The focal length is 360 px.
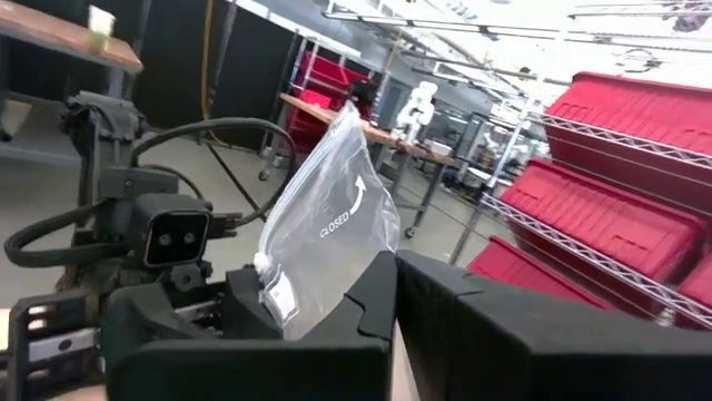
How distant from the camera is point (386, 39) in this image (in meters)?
5.626

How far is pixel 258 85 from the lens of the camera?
4544 millimetres

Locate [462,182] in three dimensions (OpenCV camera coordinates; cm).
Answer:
(165.8, -33.0, 570.7)

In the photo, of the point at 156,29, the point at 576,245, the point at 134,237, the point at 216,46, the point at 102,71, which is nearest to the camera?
the point at 134,237

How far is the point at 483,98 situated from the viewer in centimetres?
553.0

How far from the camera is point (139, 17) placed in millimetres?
3714

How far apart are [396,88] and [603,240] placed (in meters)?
4.667

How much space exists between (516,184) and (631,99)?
423 mm

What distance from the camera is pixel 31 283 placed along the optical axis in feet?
5.530

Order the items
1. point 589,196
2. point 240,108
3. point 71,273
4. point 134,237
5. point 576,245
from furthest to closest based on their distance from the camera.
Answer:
1. point 240,108
2. point 589,196
3. point 576,245
4. point 71,273
5. point 134,237

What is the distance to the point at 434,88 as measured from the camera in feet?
10.926

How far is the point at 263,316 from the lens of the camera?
232mm

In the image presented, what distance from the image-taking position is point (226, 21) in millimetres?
4142

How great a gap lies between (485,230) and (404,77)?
2892mm

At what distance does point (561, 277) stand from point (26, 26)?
2544 millimetres

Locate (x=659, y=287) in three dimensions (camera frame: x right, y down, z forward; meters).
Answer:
(0.768, 0.216, 0.909)

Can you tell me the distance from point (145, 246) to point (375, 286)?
0.233 metres

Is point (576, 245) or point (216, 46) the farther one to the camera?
point (216, 46)

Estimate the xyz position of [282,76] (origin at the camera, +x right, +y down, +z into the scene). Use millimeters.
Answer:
(-976, -1638, 4660)

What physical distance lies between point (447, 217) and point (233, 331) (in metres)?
4.977

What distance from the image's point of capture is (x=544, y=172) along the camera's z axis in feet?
4.272

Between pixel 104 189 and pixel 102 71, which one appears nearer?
pixel 104 189

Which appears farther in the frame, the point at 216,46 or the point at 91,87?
the point at 216,46
